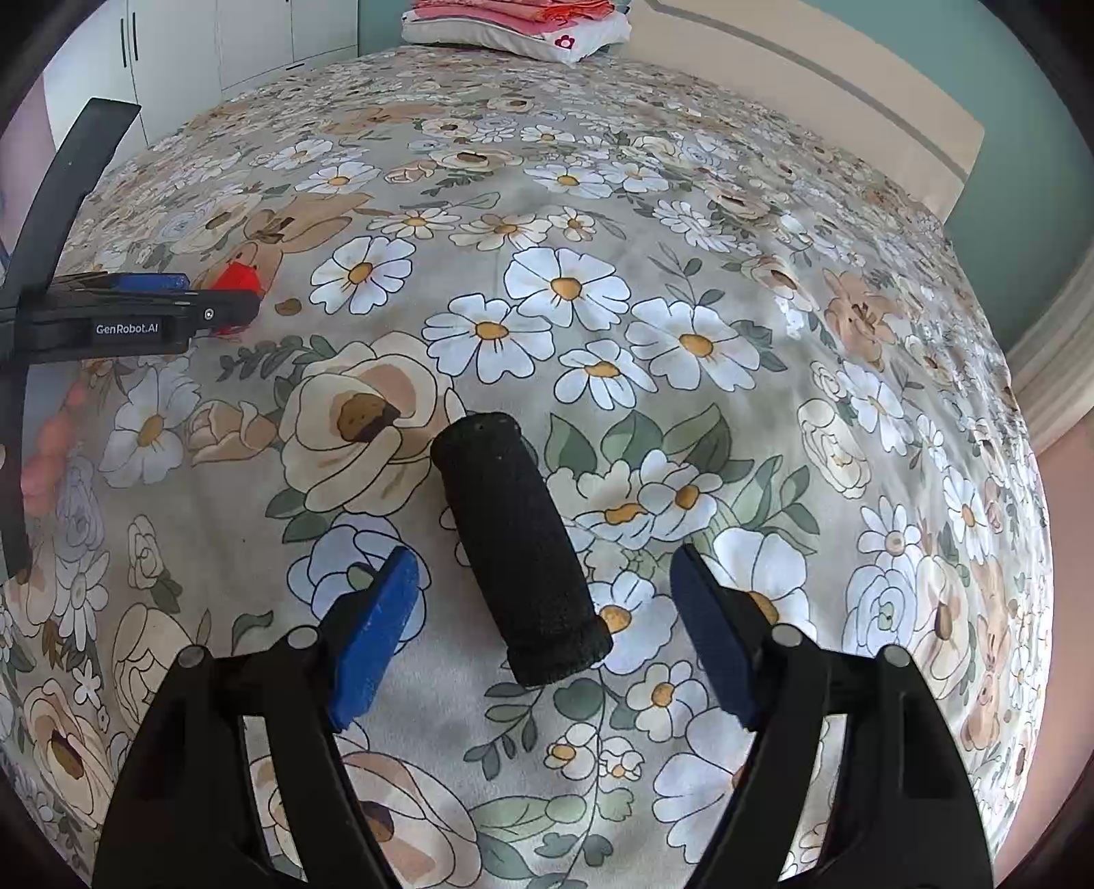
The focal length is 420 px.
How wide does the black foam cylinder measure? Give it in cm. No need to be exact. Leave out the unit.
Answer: 3
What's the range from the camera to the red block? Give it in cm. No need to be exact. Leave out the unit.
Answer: 19
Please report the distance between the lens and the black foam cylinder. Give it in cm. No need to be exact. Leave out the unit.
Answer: 12
